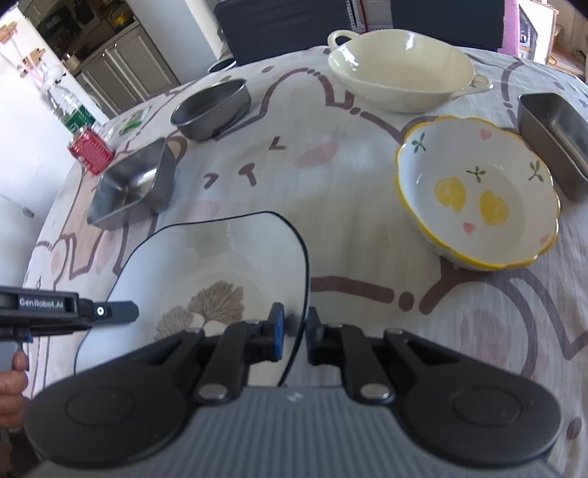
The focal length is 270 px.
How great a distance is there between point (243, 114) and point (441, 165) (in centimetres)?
26.9

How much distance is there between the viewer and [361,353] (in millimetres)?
75

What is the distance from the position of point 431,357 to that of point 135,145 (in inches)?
20.79

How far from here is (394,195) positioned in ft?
0.757

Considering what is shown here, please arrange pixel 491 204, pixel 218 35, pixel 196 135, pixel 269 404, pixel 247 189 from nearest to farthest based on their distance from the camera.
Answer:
1. pixel 269 404
2. pixel 491 204
3. pixel 247 189
4. pixel 196 135
5. pixel 218 35

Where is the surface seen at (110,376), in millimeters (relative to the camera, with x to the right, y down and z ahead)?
(-48, 33, 53)

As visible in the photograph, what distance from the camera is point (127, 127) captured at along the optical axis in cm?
47.1

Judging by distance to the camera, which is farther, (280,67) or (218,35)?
(218,35)

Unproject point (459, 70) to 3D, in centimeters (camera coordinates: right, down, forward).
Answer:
(19.4, -21.0, 22.6)

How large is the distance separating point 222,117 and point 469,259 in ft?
1.069

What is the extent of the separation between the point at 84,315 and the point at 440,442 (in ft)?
0.678

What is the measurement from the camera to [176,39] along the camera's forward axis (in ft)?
4.815

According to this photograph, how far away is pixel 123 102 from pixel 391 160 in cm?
287.1

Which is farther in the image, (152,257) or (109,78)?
(109,78)

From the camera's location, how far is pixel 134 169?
0.334 meters

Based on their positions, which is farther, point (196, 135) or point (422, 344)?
point (196, 135)

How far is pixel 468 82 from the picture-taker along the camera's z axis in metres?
0.206

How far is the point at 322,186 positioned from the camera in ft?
0.841

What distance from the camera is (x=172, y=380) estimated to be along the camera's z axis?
0.057 metres

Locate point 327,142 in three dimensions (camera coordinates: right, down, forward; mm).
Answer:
(36, -116, 280)

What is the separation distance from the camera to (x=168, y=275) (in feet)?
0.691

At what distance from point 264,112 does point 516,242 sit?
1.093ft

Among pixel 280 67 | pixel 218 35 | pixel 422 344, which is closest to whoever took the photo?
pixel 422 344
